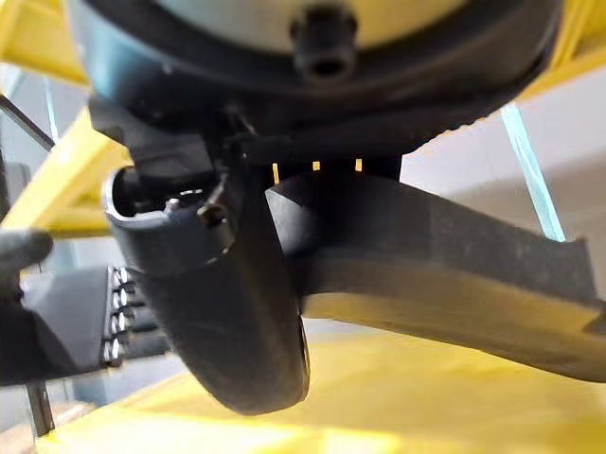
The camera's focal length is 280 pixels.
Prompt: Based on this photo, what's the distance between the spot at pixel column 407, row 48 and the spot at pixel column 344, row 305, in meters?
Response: Around 0.076 meters.

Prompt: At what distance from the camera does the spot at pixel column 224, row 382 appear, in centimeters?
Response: Approximately 9.0 centimeters.

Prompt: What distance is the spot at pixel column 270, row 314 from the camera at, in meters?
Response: That's 0.081 meters.

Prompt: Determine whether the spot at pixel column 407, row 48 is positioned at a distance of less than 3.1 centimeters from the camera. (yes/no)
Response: no

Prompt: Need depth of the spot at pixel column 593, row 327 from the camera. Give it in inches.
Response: Estimated at 5.0 inches.

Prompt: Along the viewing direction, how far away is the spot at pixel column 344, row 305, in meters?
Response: Its depth is about 0.101 meters.

